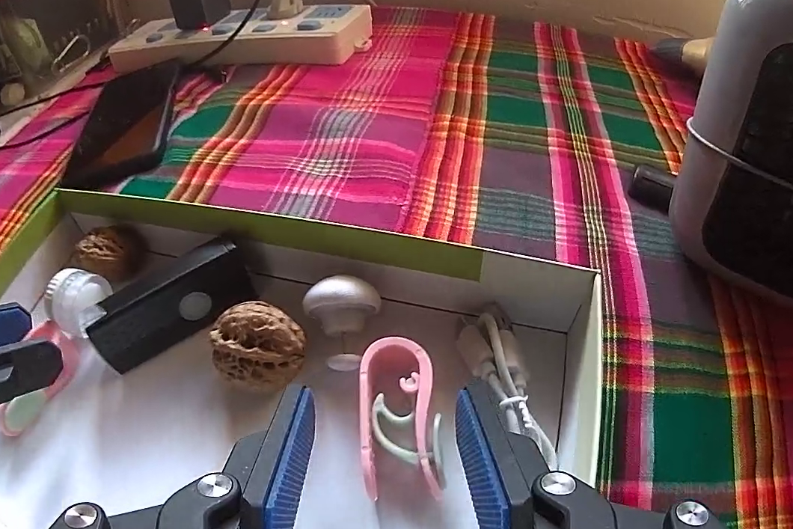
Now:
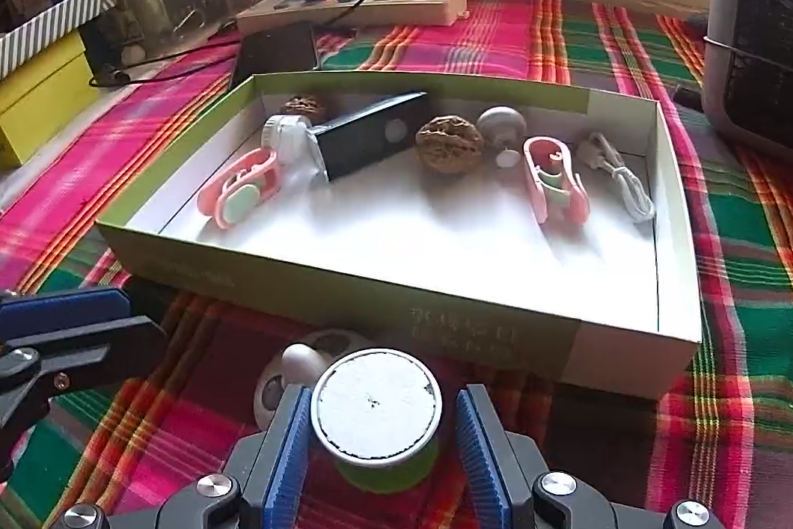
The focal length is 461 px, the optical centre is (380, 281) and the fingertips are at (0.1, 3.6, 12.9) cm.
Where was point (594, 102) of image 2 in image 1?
[490, 265]
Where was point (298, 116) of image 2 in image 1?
[87, 273]
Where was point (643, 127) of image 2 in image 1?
[568, 301]
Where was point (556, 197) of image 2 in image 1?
[395, 465]
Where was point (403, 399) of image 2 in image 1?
out of view
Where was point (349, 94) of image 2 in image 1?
[161, 227]
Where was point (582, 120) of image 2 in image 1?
[470, 289]
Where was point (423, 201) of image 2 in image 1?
[222, 428]
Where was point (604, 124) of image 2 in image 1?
[504, 296]
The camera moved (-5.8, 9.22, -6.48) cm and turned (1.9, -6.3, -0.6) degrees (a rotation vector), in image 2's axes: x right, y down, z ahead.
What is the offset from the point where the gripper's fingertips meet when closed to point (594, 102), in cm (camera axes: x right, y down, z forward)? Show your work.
Same point in image 1: (490, 265)
Lens distortion: too large to triangulate
Depth ≈ 20.4 cm
Right of the camera ≈ 10.9 cm
Down from the camera ≈ -9.1 cm
From the fingertips = (right, down, depth) - fingertips = (10.9, -9.1, 20.4) - (0.1, 3.6, 12.9) = (10.8, -12.7, 7.5) cm
Would the fingertips close on that exact spot? no
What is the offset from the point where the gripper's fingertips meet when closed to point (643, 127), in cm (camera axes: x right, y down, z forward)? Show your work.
Same point in image 1: (568, 301)
Lens distortion: too large to triangulate
Depth ≈ 20.1 cm
Right of the camera ≈ 13.6 cm
Down from the camera ≈ -8.0 cm
From the fingertips = (right, down, depth) - fingertips = (13.6, -8.0, 20.1) - (0.1, 3.6, 12.9) = (13.5, -11.6, 7.2) cm
Would the fingertips close on that exact spot? no
